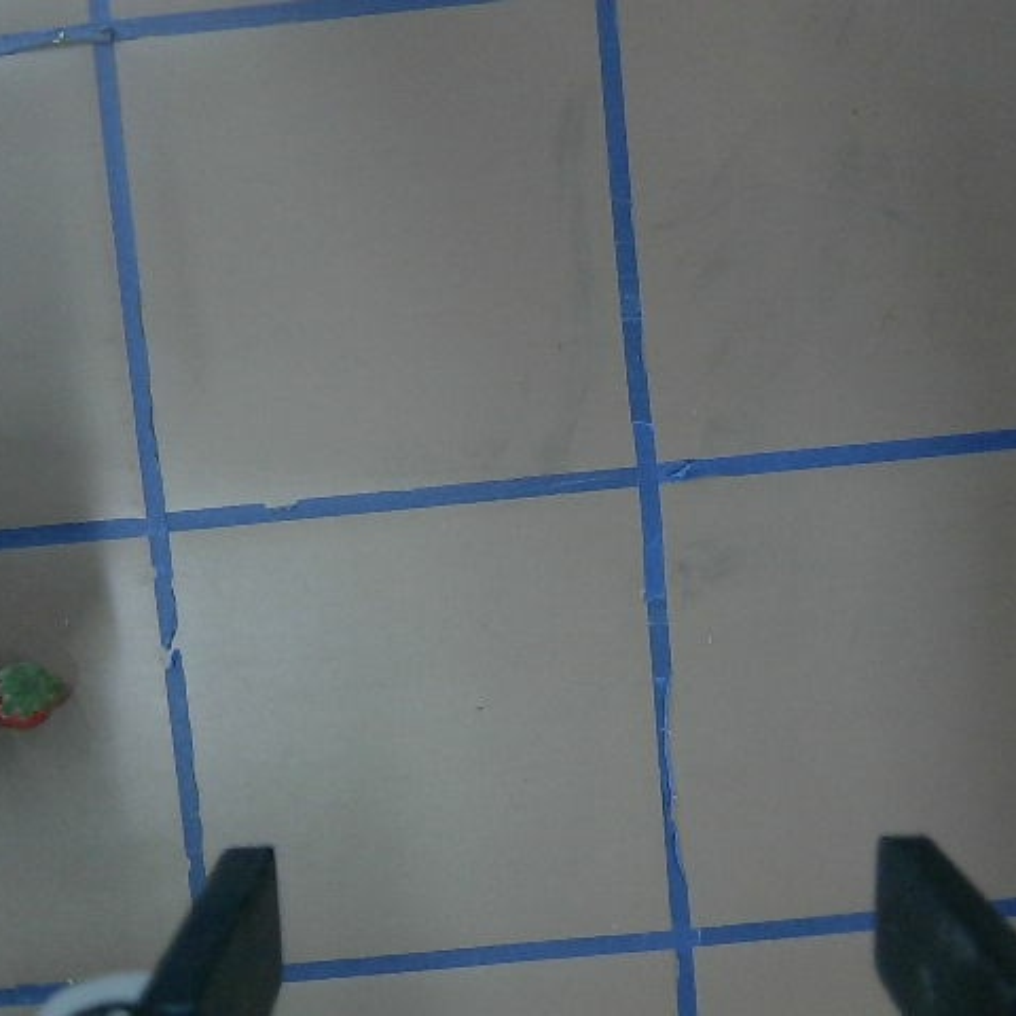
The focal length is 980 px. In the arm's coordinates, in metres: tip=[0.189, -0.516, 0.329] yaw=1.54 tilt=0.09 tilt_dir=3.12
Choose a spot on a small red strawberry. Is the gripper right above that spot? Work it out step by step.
Small red strawberry: pixel (24, 693)
Where the gripper would land: (529, 620)
Offset right in the picture ≈ -0.242 m
Offset up in the picture ≈ -0.026 m
Picture right, in the arm's axes = (cos(yaw), sin(yaw)) = (cos(1.54), sin(1.54)) = (0.031, 1.000)
Picture up, in the arm's axes = (-sin(yaw), cos(yaw)) = (-1.000, 0.031)
Move = offset right × picture right + offset up × picture up = -0.242 × (0.031, 1.000) + (-0.026) × (-1.000, 0.031) = (0.018, -0.243) m
Target = tip + move = (0.189, -0.516) + (0.018, -0.243) = (0.207, -0.759) m
Length of the move = √(0.018² + (-0.243)²) = 0.244 m
Lined up (within 0.02 m)? 0.244 ≥ 0.02, so no
